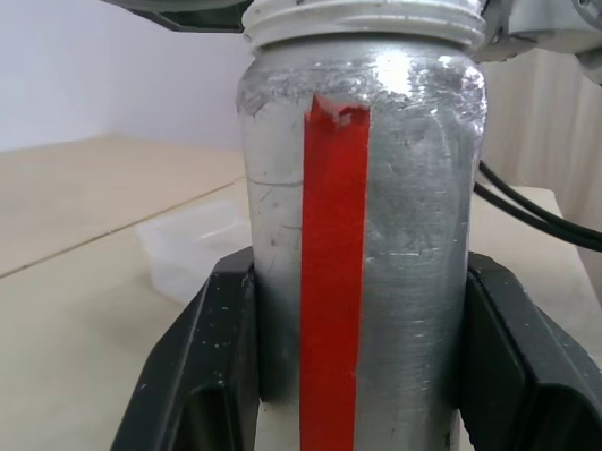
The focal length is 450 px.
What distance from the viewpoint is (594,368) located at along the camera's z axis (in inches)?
2.39

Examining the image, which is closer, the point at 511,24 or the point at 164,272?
the point at 511,24

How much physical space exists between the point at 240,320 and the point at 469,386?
0.133ft

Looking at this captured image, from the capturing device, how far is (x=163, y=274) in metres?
0.286

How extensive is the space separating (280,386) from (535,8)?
0.199m

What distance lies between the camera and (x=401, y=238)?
0.066m

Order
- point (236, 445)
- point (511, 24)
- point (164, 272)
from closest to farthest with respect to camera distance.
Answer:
1. point (236, 445)
2. point (511, 24)
3. point (164, 272)

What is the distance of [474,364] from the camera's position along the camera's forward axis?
0.239ft

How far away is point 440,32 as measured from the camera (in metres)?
0.066

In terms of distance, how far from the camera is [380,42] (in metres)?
0.064

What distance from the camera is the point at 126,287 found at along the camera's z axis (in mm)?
293

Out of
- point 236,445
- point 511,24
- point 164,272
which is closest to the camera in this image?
point 236,445

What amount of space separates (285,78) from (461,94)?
2.6 cm

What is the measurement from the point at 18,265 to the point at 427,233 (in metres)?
0.327

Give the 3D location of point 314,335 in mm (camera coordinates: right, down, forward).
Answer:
(2, 17, 67)

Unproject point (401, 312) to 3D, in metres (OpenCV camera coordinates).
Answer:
(0.015, 0.013, 0.068)

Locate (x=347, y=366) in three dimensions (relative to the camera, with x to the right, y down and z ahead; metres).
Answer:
(0.007, 0.022, 0.069)

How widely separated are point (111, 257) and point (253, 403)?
288mm

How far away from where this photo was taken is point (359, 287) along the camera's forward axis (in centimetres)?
6.6

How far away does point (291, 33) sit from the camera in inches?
2.60

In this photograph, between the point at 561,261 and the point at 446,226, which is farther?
the point at 561,261

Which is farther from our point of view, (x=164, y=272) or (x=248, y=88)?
(x=164, y=272)
